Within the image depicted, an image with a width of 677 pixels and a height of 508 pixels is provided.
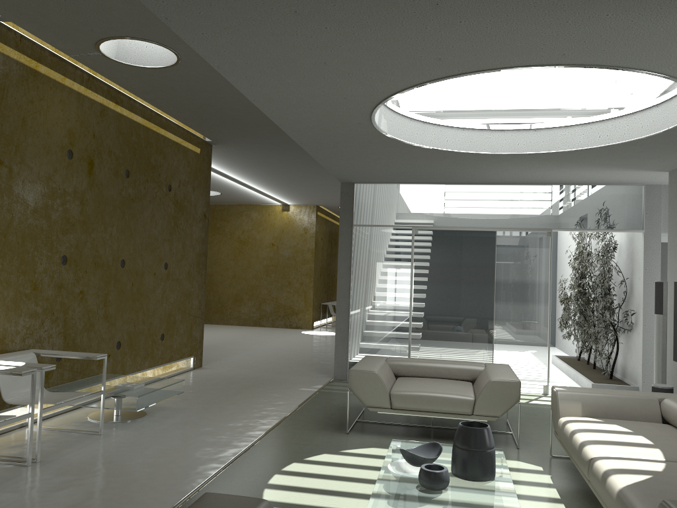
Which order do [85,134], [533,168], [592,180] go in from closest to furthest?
[85,134] → [533,168] → [592,180]

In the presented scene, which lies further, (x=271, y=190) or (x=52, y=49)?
(x=271, y=190)

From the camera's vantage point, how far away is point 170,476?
13.0ft

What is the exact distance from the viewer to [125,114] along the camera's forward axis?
6.44 m

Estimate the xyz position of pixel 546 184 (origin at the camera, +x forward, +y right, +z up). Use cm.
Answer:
(761, 270, 90)

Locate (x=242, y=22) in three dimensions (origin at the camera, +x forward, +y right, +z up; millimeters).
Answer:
(3091, -507, 1218)

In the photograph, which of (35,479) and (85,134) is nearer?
(35,479)

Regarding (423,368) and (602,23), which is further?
(423,368)

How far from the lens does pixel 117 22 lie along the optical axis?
4.56m

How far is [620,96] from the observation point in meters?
4.88

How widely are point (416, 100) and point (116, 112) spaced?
10.7 feet

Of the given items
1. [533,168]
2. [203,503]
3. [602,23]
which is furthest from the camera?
[533,168]

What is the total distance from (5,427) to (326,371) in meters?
4.59

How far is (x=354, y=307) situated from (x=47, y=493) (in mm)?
4917

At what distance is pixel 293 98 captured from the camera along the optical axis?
4.38 metres

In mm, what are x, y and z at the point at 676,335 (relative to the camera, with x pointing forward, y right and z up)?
(5619, 3235, -783)

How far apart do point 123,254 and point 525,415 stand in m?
4.69

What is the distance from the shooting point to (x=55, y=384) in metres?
5.42

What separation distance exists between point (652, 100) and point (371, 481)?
3.87 meters

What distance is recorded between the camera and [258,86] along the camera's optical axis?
413cm

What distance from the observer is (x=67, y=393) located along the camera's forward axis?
4.71 metres

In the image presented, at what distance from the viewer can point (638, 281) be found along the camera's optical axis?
24.7 feet

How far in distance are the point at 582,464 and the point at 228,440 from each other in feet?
9.00
